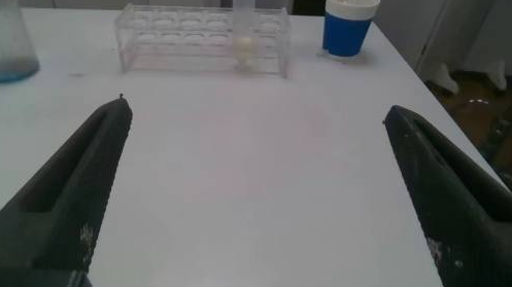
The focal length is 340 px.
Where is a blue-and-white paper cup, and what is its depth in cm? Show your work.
Pixel: (348, 18)
Edges: (325, 22), (369, 25)
Size in pixels = sqrt((369 - 325)^2 + (25 - 22)^2) = 44 px
Physical size ≈ 6.4 cm
Distance = focal length * physical size / size in pixels = 340 * 6.4 / 44 = 49.5 cm
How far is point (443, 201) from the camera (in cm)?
8.7
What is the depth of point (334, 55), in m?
0.535
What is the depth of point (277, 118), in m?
0.408
